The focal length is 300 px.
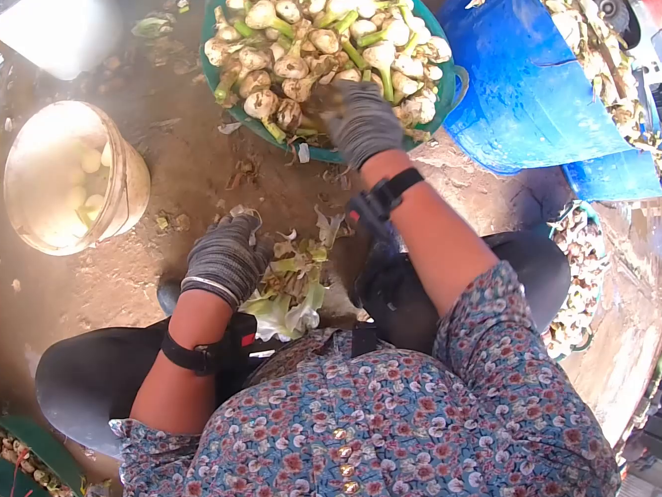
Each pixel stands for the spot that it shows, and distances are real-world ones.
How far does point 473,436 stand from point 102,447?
0.398m

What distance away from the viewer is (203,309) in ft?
0.900

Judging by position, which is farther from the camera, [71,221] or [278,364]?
[71,221]

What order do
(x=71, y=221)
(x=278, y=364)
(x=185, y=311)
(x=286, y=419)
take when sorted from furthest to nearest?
1. (x=71, y=221)
2. (x=278, y=364)
3. (x=185, y=311)
4. (x=286, y=419)

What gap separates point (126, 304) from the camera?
23.73 inches

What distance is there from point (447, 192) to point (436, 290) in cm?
52.3

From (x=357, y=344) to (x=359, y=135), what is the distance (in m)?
0.266

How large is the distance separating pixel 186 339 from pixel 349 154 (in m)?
0.282

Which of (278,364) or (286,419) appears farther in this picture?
(278,364)

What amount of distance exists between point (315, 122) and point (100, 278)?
61.3cm

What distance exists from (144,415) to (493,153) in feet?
2.960

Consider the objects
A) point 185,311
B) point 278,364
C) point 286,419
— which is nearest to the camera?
point 286,419

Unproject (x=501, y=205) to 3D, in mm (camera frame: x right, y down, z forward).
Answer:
(556, -128, 865)

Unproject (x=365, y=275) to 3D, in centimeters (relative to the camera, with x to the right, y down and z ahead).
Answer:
(7.2, 5.6, 63.1)

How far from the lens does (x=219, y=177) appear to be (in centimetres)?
63.2

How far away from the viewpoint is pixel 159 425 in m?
0.234

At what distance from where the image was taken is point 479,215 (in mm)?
828

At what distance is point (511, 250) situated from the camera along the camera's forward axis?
0.387m

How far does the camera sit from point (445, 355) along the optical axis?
12.47 inches

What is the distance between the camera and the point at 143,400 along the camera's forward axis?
24.7 cm

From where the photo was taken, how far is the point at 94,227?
14.18 inches

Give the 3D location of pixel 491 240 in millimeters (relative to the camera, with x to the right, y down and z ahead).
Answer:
(241, -9, 408)

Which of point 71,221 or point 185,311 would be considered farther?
point 71,221
